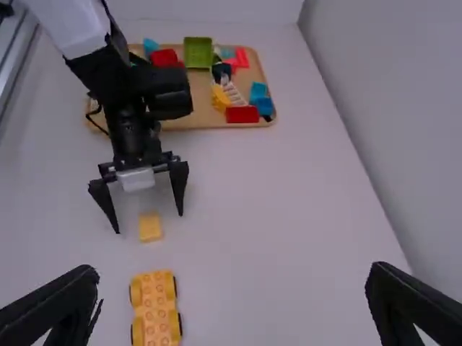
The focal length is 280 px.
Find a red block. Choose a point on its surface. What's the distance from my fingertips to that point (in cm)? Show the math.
Where the fingertips would meet: at (233, 279), depth ≈ 9.5 cm
Red block: at (242, 114), depth ≈ 57.0 cm
Forward = object depth - fingertip depth = 57.0 - 9.5 = 47.5 cm
Right of the fingertips ≈ 2.0 cm
Down from the fingertips ≈ -15.8 cm
Distance = sqrt(forward^2 + right^2 + down^2) = sqrt(47.5^2 + 2.0^2 + (-15.8)^2) = 50.1 cm
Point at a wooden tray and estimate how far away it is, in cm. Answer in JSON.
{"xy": [208, 121], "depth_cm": 57.1}
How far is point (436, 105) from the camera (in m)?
0.43
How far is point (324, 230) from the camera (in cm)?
47.8
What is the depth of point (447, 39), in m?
0.41
